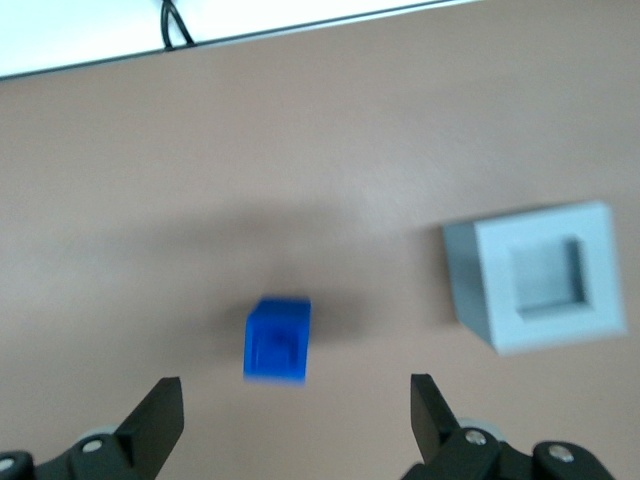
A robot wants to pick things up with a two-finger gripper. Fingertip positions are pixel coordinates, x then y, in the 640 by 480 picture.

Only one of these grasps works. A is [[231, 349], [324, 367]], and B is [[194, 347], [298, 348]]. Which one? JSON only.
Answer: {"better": "A", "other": "finger_hits_object"}

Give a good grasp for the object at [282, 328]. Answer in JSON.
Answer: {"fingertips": [[238, 337], [322, 340]]}

